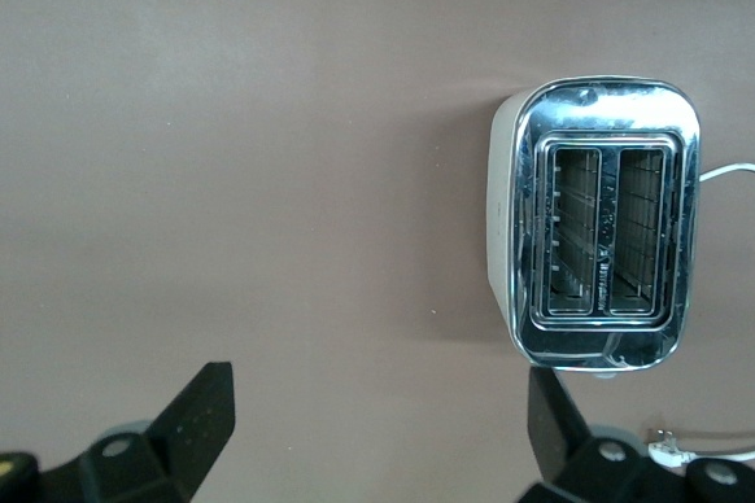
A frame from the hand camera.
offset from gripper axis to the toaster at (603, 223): right: 166 mm, then up: 6 mm
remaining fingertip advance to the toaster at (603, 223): 250 mm
